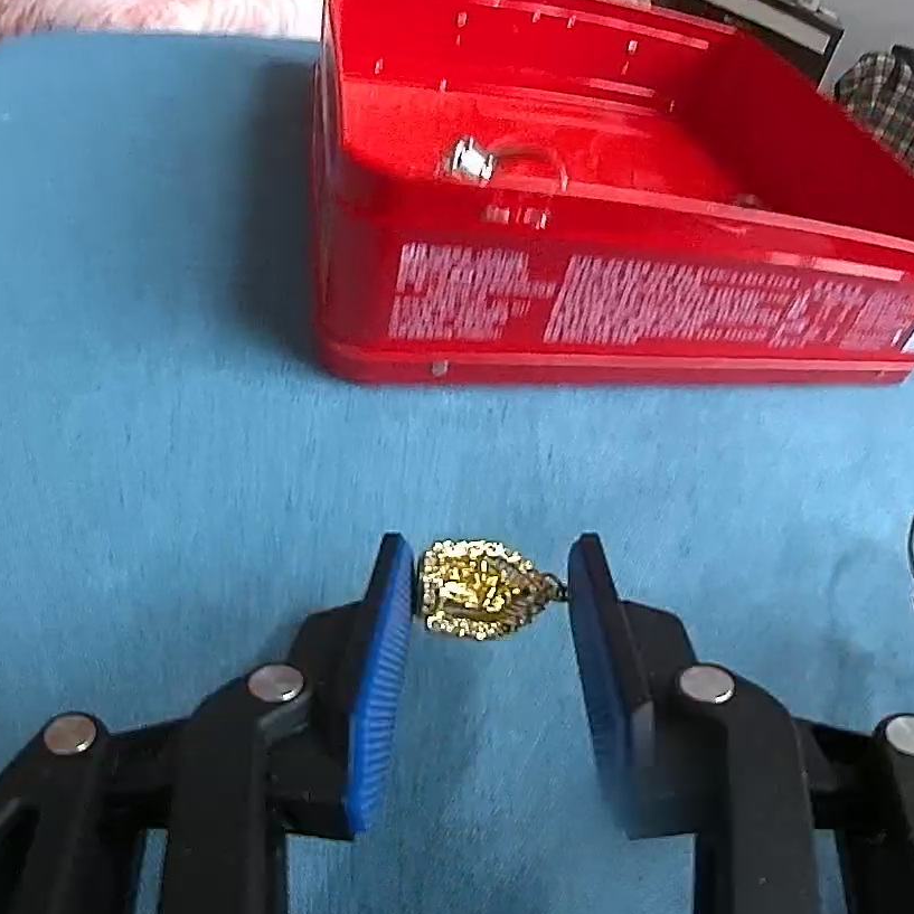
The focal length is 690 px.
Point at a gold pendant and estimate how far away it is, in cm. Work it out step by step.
Position in the image: (477, 587)
Edge pixels: (492, 542), (492, 639)
Apparent size = 639 - 542 = 97 px
Actual size ≈ 1.8 cm
Depth = focal length * actual size / apparent size = 690 * 1.8 / 97 = 12.8 cm
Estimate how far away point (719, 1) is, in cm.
168.2
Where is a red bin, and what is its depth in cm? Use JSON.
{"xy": [571, 189], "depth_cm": 15.9}
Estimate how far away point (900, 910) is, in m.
0.04
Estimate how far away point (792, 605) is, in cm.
17.1
